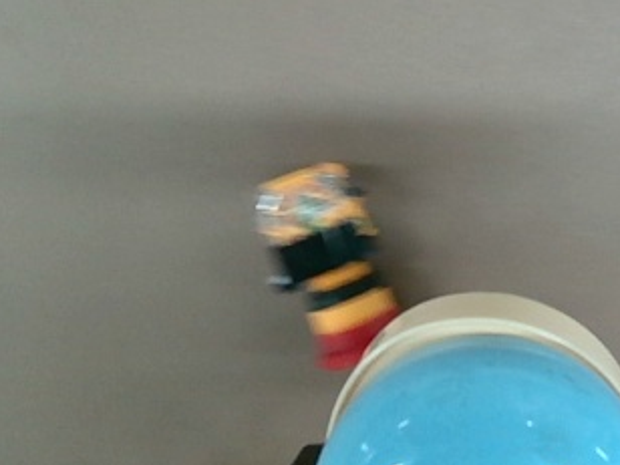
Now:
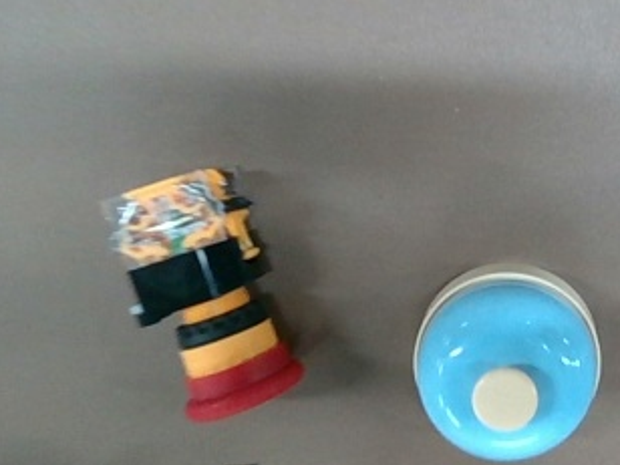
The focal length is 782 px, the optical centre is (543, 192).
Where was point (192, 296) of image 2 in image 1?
[318, 268]
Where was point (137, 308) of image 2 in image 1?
[276, 279]
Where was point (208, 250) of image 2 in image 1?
[330, 231]
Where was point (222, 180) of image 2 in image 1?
[344, 172]
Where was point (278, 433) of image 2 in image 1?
hidden
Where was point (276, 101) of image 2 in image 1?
[380, 106]
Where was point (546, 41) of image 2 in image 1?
[600, 47]
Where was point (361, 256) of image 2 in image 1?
[453, 232]
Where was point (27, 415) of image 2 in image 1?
[176, 378]
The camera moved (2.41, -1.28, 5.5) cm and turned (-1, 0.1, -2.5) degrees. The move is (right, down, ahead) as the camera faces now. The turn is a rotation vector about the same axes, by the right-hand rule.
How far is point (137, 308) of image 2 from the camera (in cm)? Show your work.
In image 1: (276, 279)
Lens distortion: small
With the camera's turn undone = (276, 279) rotated by (1, -0.1, 2.5) degrees = (272, 254)
Parallax in x = 272 - 137 = 135 px
Pixels from centre = 272 - 543 = -271 px
Depth = (focal length · move right - pixels from centre · move ahead) / parallax = (782 · 2.41 - (-271) · 5.5) / 135 = (1884.62 - (-1490.5)) / 135 = 3375.12 / 135 = 25.0 cm
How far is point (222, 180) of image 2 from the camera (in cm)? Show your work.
In image 1: (344, 172)
Lens distortion: small
With the camera's turn undone = (344, 172) rotated by (1, -0.1, 2.5) degrees = (344, 150)
Parallax in x = 344 - 222 = 122 px
Pixels from centre = 344 - 543 = -199 px
Depth = (focal length · move right - pixels from centre · move ahead) / parallax = (782 · 2.41 - (-199) · 5.5) / 122 = (1884.62 - (-1094.5)) / 122 = 2979.12 / 122 = 24.4 cm
